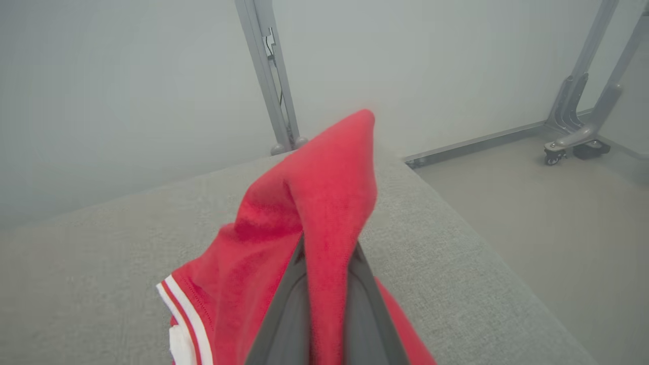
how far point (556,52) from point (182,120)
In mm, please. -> 1126mm
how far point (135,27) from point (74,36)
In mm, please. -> 110mm
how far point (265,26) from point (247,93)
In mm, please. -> 153mm
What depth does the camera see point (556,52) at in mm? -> 764mm
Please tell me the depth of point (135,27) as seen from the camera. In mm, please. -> 468mm
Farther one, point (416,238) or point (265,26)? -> point (265,26)
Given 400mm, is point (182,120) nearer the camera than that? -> no
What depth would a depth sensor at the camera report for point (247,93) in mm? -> 607mm
